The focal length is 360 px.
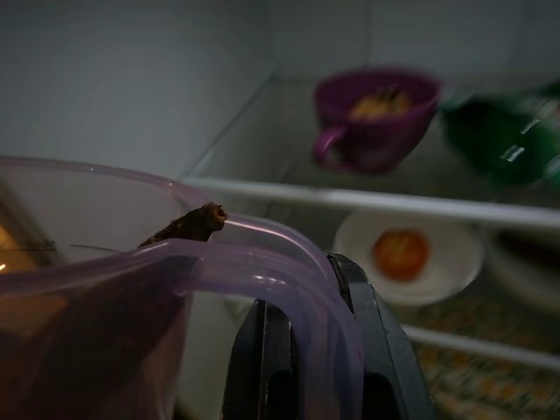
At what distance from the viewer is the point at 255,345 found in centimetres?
7.0

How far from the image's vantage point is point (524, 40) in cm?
41.6

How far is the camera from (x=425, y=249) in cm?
38.7

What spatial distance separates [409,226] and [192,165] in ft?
0.82

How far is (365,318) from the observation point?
0.07 metres

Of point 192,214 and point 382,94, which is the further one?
point 382,94

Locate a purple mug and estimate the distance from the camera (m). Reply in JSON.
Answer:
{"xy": [376, 118], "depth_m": 0.254}

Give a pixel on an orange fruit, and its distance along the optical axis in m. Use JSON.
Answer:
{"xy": [402, 253], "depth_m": 0.389}

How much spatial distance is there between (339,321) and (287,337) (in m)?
0.01

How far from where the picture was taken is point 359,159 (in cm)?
28.2

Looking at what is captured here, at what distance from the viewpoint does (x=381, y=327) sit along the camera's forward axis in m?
0.07

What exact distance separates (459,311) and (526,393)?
0.12 m

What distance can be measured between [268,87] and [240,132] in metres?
0.11

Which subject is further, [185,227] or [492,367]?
[492,367]

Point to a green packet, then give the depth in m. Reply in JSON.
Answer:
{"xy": [507, 131], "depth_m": 0.255}

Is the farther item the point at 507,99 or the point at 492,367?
the point at 492,367

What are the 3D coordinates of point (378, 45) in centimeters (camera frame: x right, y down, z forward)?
(13.2, -21.0, 46.3)

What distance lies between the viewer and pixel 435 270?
1.259 feet

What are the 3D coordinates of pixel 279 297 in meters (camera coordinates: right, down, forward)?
(0.000, 0.019, 0.073)

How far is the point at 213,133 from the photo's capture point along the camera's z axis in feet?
1.26
